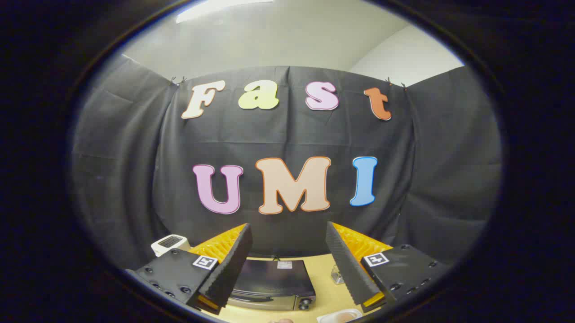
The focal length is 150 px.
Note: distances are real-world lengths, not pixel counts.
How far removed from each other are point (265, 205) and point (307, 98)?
68.2 cm

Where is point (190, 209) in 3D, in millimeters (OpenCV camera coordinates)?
(-573, 276, 671)

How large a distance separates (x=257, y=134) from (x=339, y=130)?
42.5cm

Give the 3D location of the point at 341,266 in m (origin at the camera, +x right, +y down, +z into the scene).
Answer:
(0.037, 0.083, 0.079)

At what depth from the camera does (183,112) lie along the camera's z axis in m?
0.688

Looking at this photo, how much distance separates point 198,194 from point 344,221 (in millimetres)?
809

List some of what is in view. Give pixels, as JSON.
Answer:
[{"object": "boxy dark toaster oven", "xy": [274, 280]}, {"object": "pale wooden table", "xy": [325, 291]}, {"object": "white dish", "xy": [338, 316]}]

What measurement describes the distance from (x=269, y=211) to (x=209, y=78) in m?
1.051

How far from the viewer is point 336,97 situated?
72.9 cm

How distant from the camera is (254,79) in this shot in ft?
2.351

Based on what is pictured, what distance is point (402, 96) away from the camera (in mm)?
759

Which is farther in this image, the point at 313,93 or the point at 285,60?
the point at 285,60

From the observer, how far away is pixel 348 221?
27.94 inches

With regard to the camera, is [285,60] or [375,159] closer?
[375,159]

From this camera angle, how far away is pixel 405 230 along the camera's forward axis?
0.675 m

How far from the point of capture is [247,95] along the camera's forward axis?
27.96 inches

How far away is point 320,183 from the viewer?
2.284 feet

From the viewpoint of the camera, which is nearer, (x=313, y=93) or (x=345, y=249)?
(x=345, y=249)
